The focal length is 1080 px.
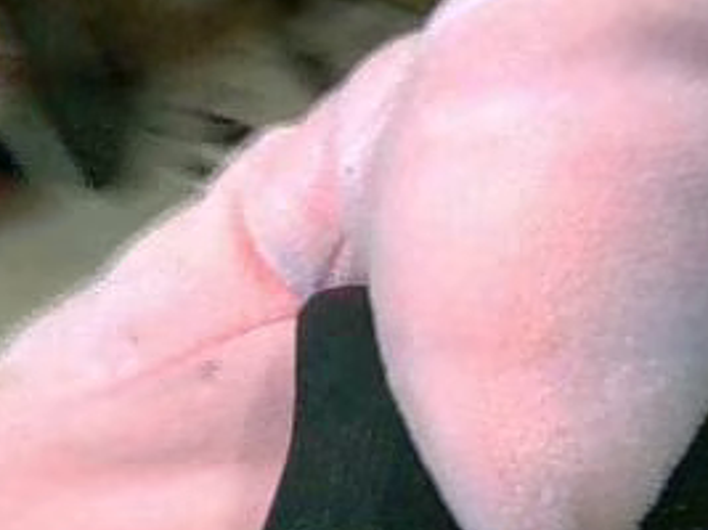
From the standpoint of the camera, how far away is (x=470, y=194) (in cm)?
6.5

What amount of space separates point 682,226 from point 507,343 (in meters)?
0.012

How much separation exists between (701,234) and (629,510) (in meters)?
0.016

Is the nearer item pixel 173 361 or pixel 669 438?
pixel 669 438

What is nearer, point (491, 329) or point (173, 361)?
point (491, 329)

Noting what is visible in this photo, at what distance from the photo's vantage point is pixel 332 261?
107mm

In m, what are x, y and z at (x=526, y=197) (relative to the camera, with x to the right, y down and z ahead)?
(0.010, -0.004, 0.063)

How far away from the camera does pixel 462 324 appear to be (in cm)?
6.3

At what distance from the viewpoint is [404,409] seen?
0.066m

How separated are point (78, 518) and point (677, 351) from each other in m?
0.064

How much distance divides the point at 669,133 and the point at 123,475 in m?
0.067

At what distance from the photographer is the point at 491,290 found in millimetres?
63

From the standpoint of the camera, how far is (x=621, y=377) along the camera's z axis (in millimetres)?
61

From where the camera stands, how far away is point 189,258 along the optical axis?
12.6 centimetres

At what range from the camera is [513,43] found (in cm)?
6.8

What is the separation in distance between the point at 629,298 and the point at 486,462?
12mm

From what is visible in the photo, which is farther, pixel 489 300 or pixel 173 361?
pixel 173 361

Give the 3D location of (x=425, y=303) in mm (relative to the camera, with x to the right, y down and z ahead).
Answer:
(4, 2, 65)

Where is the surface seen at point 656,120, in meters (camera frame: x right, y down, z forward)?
(0.017, -0.008, 0.062)

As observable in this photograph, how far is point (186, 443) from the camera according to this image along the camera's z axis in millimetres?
108
